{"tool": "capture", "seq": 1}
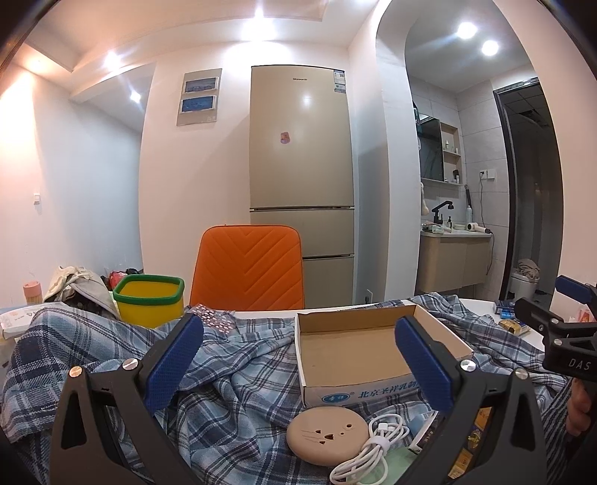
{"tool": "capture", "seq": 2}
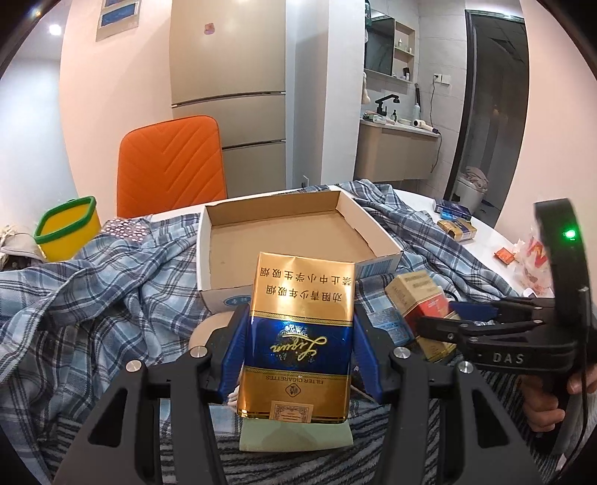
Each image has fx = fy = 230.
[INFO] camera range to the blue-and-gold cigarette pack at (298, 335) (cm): 10.2
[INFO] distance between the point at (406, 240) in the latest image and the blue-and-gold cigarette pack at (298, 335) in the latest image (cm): 30.7
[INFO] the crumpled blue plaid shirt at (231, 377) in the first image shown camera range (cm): 26.1
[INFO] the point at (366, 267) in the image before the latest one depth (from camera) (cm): 159.7
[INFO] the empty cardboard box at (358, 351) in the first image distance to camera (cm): 33.4
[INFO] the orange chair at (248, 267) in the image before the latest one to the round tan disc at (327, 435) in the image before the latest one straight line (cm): 58.0
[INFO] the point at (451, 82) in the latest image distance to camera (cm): 120.6
